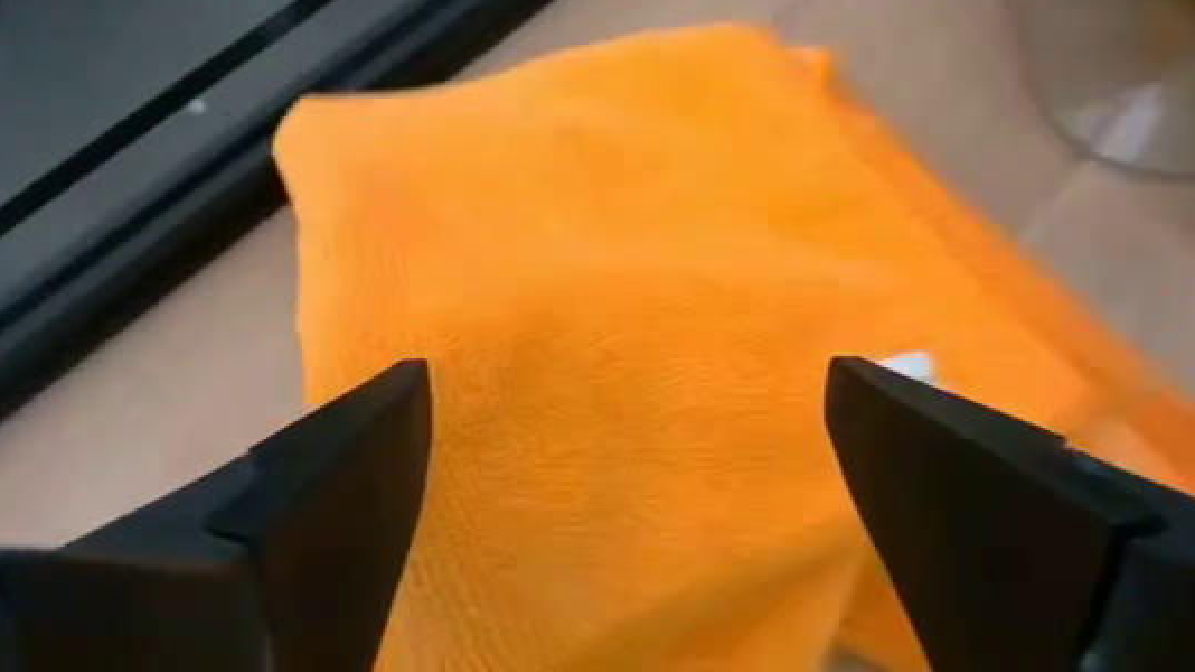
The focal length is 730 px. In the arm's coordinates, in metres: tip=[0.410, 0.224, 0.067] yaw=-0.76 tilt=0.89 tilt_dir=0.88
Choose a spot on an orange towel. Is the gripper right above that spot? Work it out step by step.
Orange towel: at (625, 225)
Where the gripper would land: (627, 469)
Error right in the picture ≈ 0.003 m
Error up in the picture ≈ 0.059 m
Picture right, in the arm's axes = (cos(yaw), sin(yaw)) = (cos(-0.76), sin(-0.76)) = (0.725, -0.689)
Picture up, in the arm's axes = (-sin(yaw), cos(yaw)) = (0.689, 0.725)
Move = error right × picture right + error up × picture up = 0.003 × (0.725, -0.689) + 0.059 × (0.689, 0.725) = (0.043, 0.041) m
Goal = tip + move = (0.410, 0.224) + (0.043, 0.041) = (0.453, 0.265) m
Length of the move = √(0.043² + 0.041²) = 0.059 m
Lined up (within 0.02 m)? 0.059 ≥ 0.02, so no
